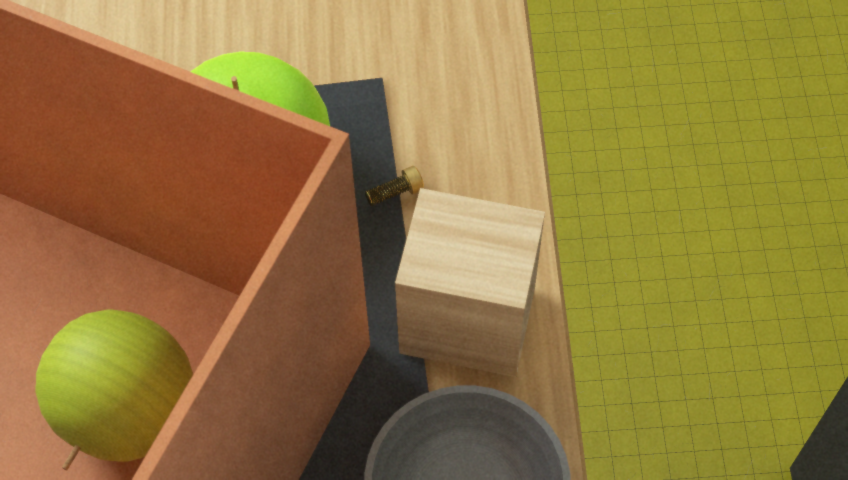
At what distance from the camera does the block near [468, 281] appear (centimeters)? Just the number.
56.7

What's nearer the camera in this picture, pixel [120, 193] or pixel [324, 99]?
pixel [120, 193]

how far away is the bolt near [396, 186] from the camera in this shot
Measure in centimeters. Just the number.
65.6

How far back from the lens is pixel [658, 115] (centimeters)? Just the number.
173.2

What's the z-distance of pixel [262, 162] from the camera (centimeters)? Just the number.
51.6

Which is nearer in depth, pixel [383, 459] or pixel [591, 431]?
pixel [383, 459]

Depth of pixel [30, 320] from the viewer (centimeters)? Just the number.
63.2

